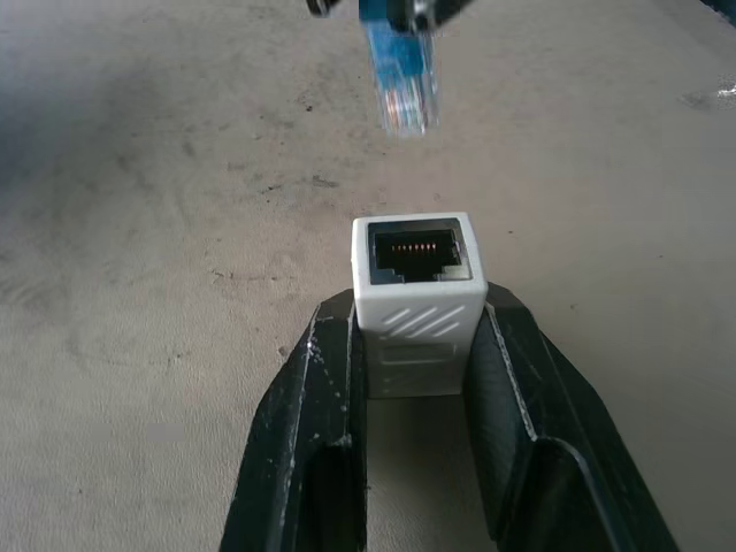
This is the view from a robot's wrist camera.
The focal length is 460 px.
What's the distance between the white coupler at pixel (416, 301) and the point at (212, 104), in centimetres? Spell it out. Twelve centimetres
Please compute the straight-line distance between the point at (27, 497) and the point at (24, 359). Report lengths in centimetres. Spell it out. Three centimetres
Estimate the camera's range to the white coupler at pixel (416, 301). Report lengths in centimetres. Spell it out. Seven centimetres
